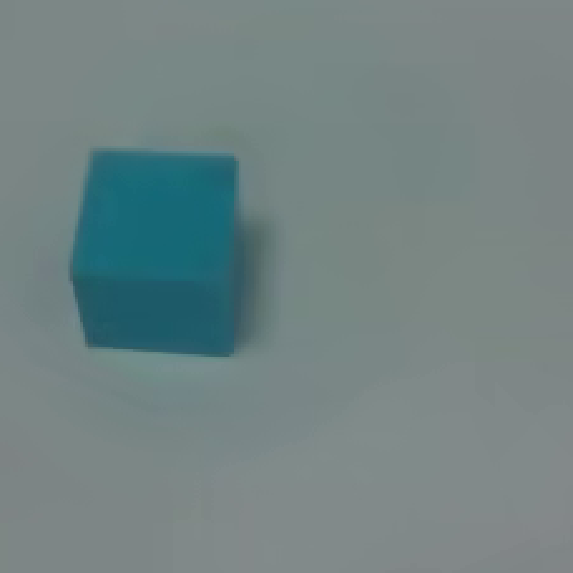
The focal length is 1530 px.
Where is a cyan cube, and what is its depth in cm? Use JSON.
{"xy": [157, 234], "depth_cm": 39.1}
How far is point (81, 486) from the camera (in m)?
0.391
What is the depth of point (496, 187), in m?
0.444
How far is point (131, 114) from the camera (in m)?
0.468
